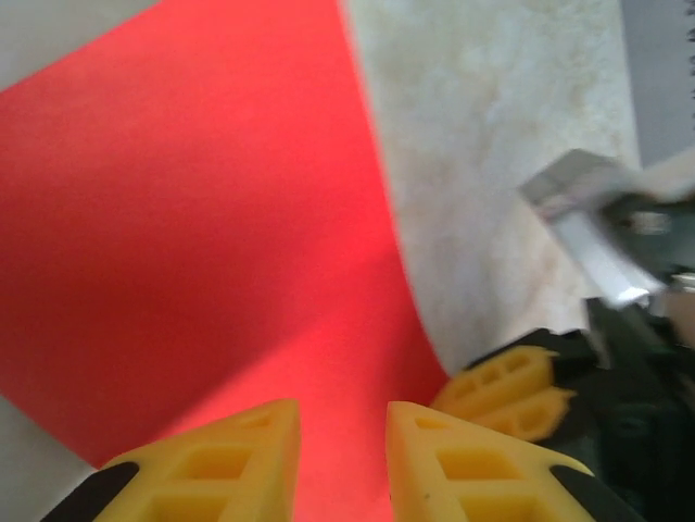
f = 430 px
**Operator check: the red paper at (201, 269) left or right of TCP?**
left

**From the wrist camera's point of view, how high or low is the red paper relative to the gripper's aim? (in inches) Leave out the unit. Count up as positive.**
0.9

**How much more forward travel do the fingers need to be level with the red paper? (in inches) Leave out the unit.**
1.1

